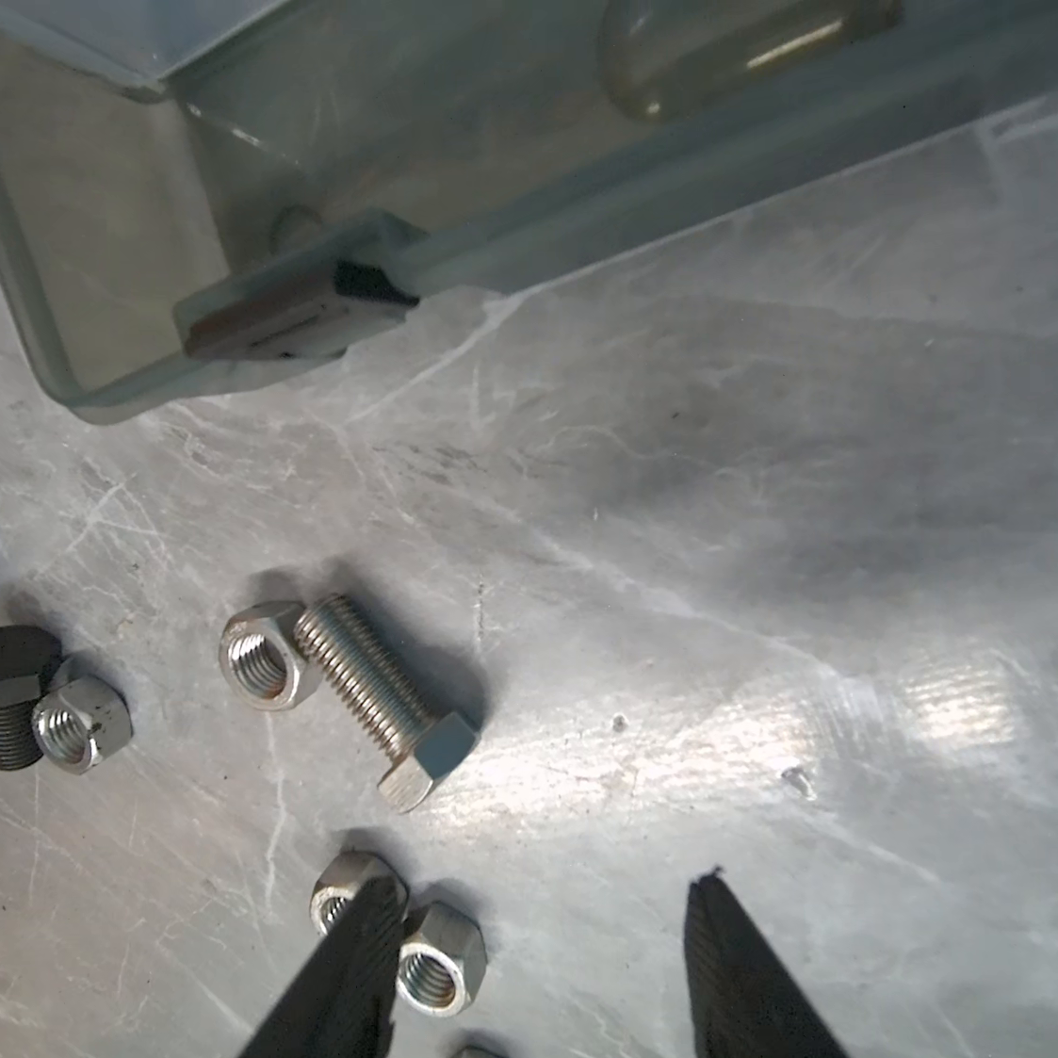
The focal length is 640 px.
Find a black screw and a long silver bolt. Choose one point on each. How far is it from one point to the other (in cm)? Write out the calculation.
Black screw: at (0, 665), depth: about 18.2 cm
Long silver bolt: at (427, 740), depth: about 14.3 cm
Offset across the image: about 13.0 cm
Depth offset = 18.2 - 14.3 = 3.9 cm
Total distance = sqrt(offset across the image^2 + depth offset^2) = sqrt(13.0^2 + 3.9^2) = 13.6 cm
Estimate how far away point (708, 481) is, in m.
0.132
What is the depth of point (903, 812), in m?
0.137
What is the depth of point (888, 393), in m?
0.119
